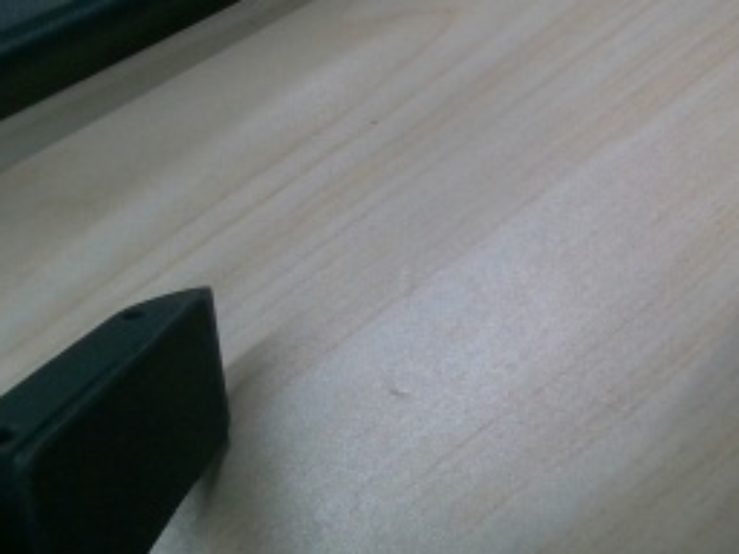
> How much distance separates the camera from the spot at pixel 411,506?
around 10.7 cm
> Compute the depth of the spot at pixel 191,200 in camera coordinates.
around 13.9 cm
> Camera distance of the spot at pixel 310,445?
around 11.3 cm
